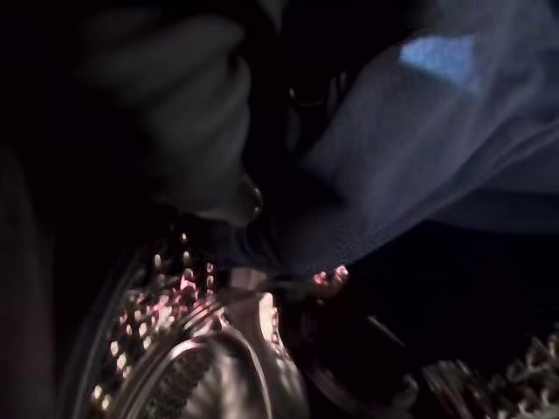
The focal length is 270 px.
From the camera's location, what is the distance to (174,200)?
0.080 meters

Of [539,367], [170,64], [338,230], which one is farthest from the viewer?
[539,367]

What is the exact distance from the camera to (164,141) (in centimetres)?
6.4

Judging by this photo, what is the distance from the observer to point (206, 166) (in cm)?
7.1

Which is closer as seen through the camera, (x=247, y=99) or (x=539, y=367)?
(x=247, y=99)

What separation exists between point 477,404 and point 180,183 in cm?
22.6

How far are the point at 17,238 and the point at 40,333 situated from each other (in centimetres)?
3.3

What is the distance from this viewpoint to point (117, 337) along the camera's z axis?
132mm

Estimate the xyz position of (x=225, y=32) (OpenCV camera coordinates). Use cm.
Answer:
(-0.8, -3.7, 5.4)

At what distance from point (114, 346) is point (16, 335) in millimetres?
59

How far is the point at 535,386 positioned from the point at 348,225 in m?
0.184

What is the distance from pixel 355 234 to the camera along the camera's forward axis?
79mm

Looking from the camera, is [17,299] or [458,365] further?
[458,365]

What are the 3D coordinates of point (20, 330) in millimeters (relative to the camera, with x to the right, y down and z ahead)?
(-70, 31, 78)

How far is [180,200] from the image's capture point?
0.079 m

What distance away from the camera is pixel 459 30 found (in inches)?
2.53

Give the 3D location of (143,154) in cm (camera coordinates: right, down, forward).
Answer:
(-3.0, -1.7, 6.8)

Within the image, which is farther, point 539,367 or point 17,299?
point 539,367

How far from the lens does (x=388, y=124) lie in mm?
65

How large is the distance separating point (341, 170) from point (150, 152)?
47 millimetres

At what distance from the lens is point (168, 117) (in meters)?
0.061

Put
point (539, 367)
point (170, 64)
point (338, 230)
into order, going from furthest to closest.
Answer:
1. point (539, 367)
2. point (338, 230)
3. point (170, 64)

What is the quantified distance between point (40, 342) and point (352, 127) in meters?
0.105
